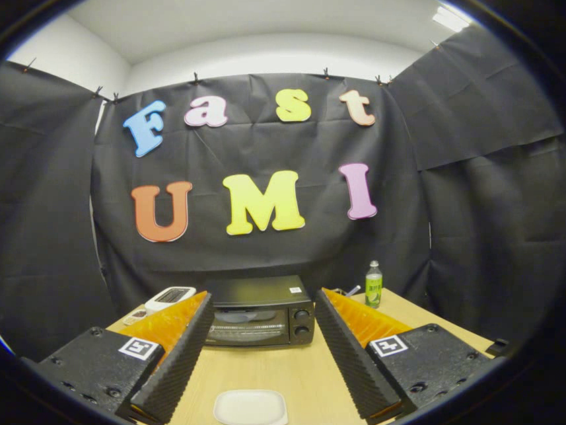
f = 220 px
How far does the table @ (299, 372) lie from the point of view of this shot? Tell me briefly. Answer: Estimated at 0.371m.
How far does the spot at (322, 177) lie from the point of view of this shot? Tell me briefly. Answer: Estimated at 1.009m.
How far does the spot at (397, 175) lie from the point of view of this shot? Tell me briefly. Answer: Estimated at 1.038m.
